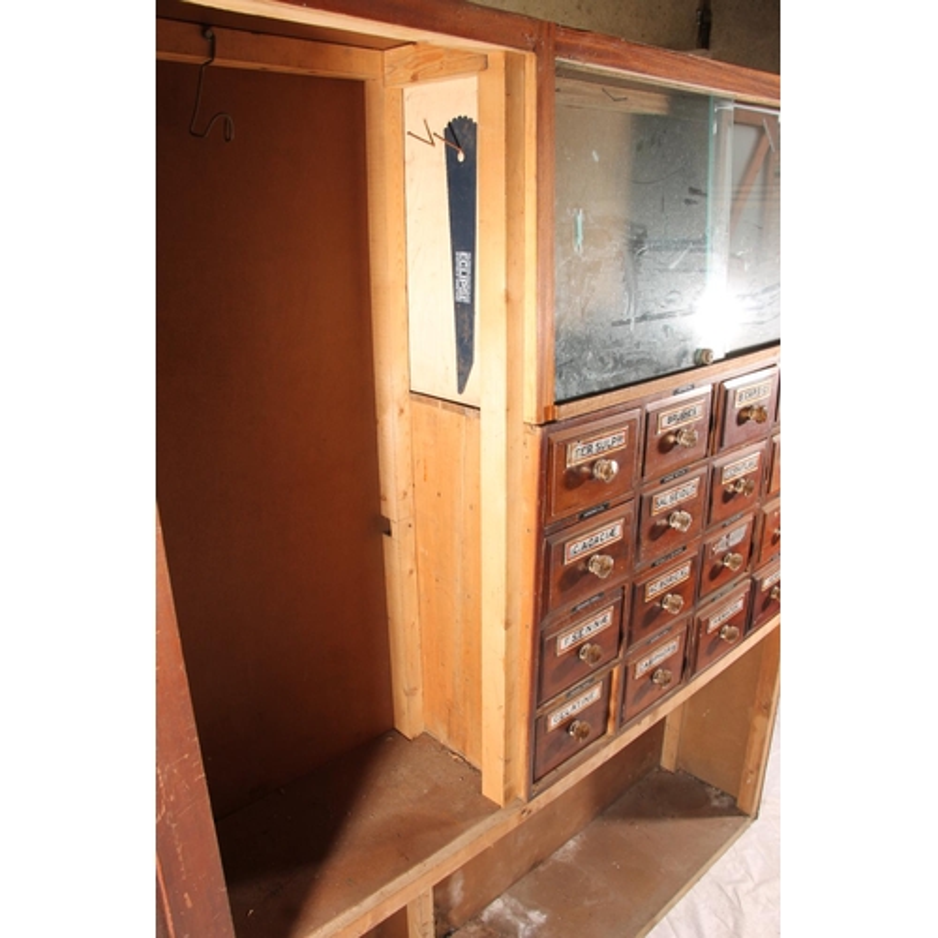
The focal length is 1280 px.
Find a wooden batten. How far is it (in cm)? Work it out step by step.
Position in the image: (394, 394)
Endpoints: (378, 79), (406, 732)
Span in pixels = sqrt((406 - 378)**2 + (732 - 79)**2) = 654 px
True span ~ 86.1 cm
Distance = focal length * true span / span in pixels = 1280 * 86.1 / 654 = 168.5 cm
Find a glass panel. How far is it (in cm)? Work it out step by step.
Position in the image: (657, 231)
Endpoints: (653, 374), (661, 89)
Span in pixels = sqrt((661 - 653)**2 + (374 - 89)**2) = 285 px
True span ~ 36.5 cm
Distance = focal length * true span / span in pixels = 1280 * 36.5 / 285 = 163.9 cm
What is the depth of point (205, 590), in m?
1.602
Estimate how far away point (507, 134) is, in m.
1.430
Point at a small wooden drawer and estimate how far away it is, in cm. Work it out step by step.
Position in the image: (591, 464)
Endpoints: (544, 524), (636, 411)
Span in pixels = sqrt((636 - 544)**2 + (524 - 411)**2) = 146 px
True span ~ 18.1 cm
Distance = focal length * true span / span in pixels = 1280 * 18.1 / 146 = 158.7 cm
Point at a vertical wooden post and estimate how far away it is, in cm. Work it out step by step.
Position in the image: (507, 413)
Endpoints: (501, 53), (507, 801)
Span in pixels = sqrt((507 - 501)**2 + (801 - 53)**2) = 748 px
True span ~ 89.7 cm
Distance = focal length * true span / span in pixels = 1280 * 89.7 / 748 = 153.5 cm
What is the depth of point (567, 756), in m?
1.761
